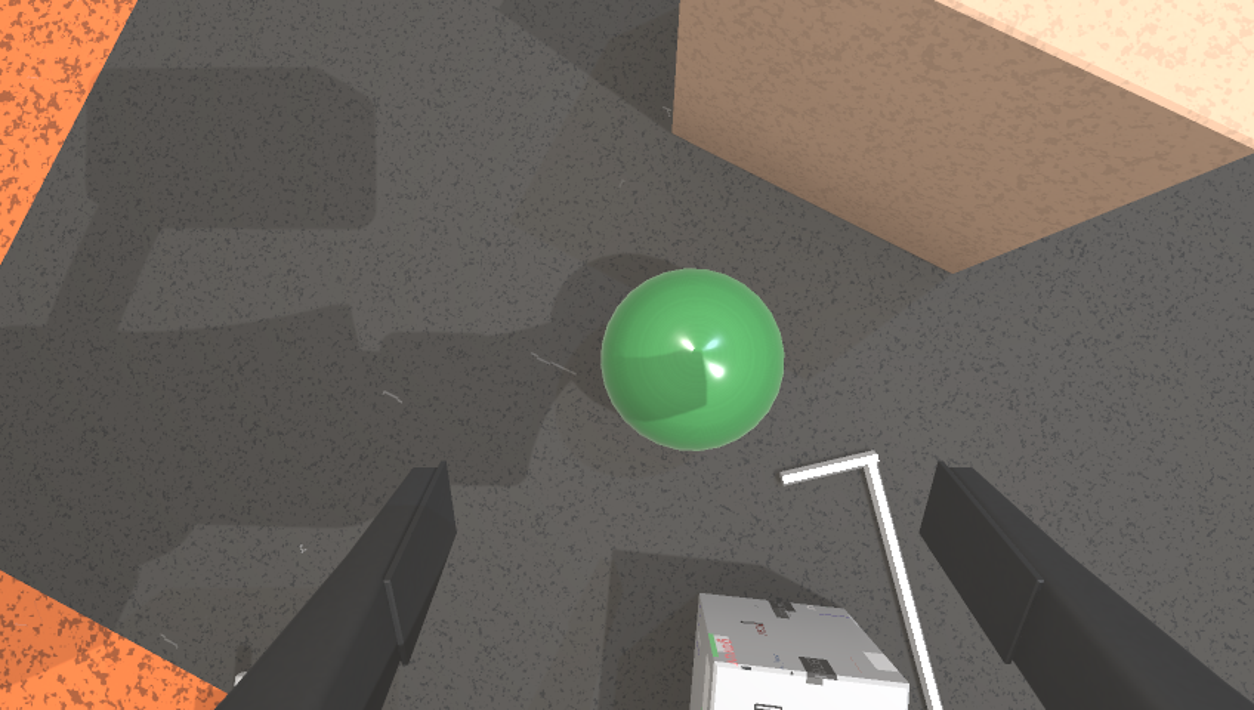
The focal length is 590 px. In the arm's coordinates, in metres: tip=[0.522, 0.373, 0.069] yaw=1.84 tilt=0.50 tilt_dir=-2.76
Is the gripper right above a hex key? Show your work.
Hex key: at (892, 552)
Going straight down, the gripper lands at: (674, 448)
Error right in the image ≈ 0.068 m
Error up in the image ≈ -0.034 m
Image right, in the arm's axes = (cos(yaw), sin(yaw)) = (cos(1.84), sin(1.84)) = (-0.266, 0.964)
Image up, in the arm's axes = (-sin(yaw), cos(yaw)) = (-0.964, -0.266)
Move = error right × image right + error up × image up = 0.068 × (-0.266, 0.964) + (-0.034) × (-0.964, -0.266) = (0.015, 0.075) m
New position = tip + move = (0.522, 0.373) + (0.015, 0.075) = (0.537, 0.448) m
Length of the move = √(0.015² + 0.075²) = 0.076 m
Lined up (within 0.02 m)? 0.076 ≥ 0.02, so no
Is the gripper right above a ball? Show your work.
Ball: at (692, 360)
Going straight down, the gripper lands at: (674, 448)
Error right in the image ≈ 0.004 m
Error up in the image ≈ 0.023 m
Image right, in the arm's axes = (cos(yaw), sin(yaw)) = (cos(1.84), sin(1.84)) = (-0.266, 0.964)
Image up, in the arm's axes = (-sin(yaw), cos(yaw)) = (-0.964, -0.266)
Move = error right × image right + error up × image up = 0.004 × (-0.266, 0.964) + 0.023 × (-0.964, -0.266) = (-0.023, -0.002) m
New position = tip + move = (0.522, 0.373) + (-0.023, -0.002) = (0.499, 0.371) m
Length of the move = √((-0.023)² + (-0.002)²) = 0.023 m
Lined up (within 0.02 m)? 0.023 ≥ 0.02, so no
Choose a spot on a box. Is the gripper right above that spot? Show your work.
Box: at (967, 108)
Going straight down, the gripper lands at: (674, 448)
Error right in the image ≈ 0.057 m
Error up in the image ≈ 0.071 m
Image right, in the arm's axes = (cos(yaw), sin(yaw)) = (cos(1.84), sin(1.84)) = (-0.266, 0.964)
Image up, in the arm's axes = (-sin(yaw), cos(yaw)) = (-0.964, -0.266)
Move = error right × image right + error up × image up = 0.057 × (-0.266, 0.964) + 0.071 × (-0.964, -0.266) = (-0.084, 0.036) m
New position = tip + move = (0.522, 0.373) + (-0.084, 0.036) = (0.438, 0.409) m
Length of the move = √((-0.084)² + 0.036²) = 0.091 m
Lined up (within 0.02 m)? 0.091 ≥ 0.02, so no
